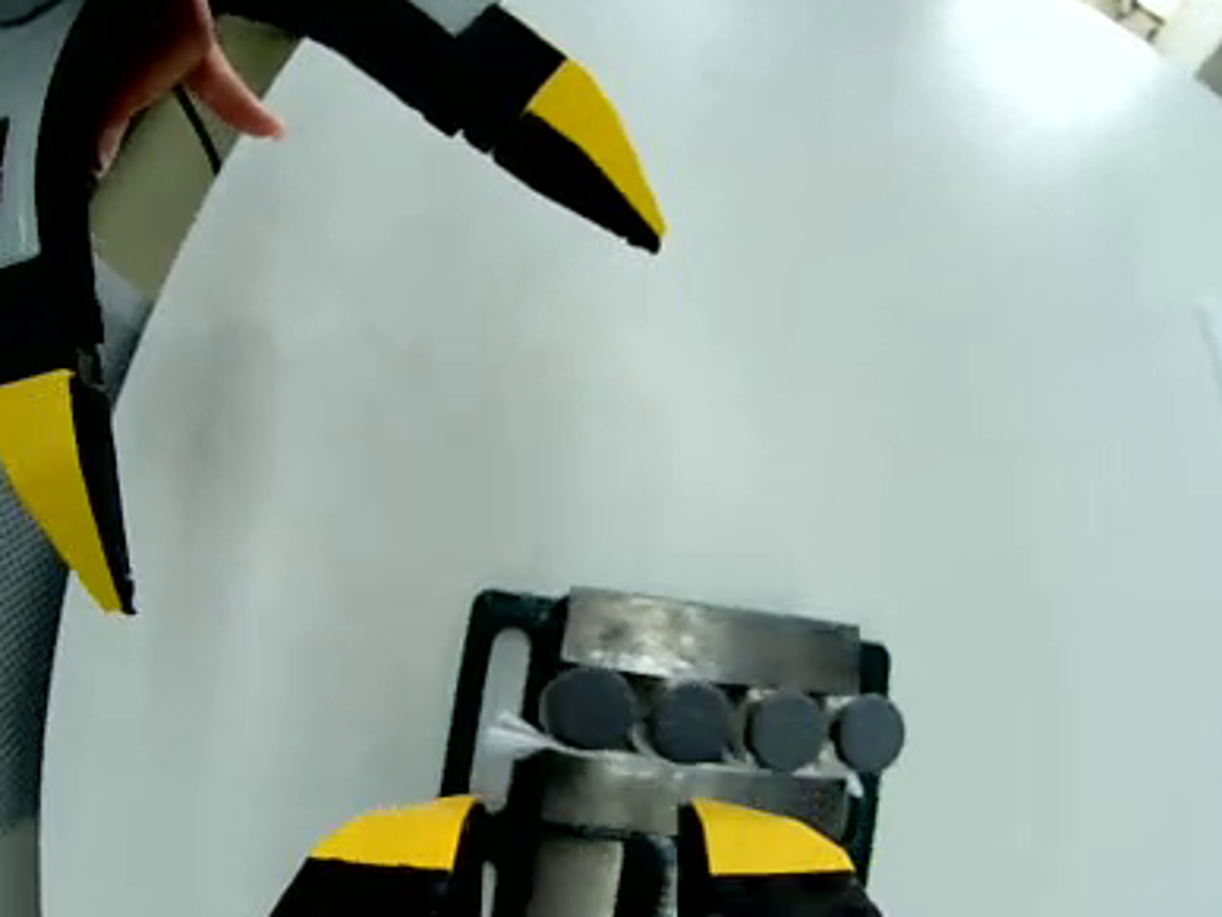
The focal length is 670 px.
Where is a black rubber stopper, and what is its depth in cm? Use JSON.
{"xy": [584, 704], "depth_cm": 14.4}
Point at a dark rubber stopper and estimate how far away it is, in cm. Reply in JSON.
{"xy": [691, 726], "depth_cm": 14.0}
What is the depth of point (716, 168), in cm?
27.6
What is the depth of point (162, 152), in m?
1.213
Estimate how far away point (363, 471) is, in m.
0.225
